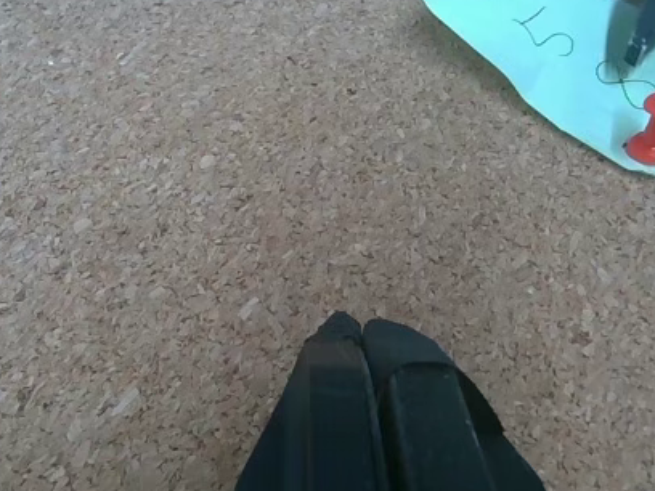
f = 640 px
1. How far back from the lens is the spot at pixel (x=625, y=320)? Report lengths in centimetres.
About 10.9 centimetres.
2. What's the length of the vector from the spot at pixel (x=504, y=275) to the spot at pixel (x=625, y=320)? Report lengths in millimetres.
~21 millimetres
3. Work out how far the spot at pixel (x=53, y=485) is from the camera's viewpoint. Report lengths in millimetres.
It's 90 millimetres away.
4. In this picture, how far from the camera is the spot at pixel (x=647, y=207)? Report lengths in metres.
Estimated at 0.124 metres.
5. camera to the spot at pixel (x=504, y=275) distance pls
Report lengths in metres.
Depth: 0.114 metres.
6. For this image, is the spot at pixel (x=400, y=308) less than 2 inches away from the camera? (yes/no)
No.
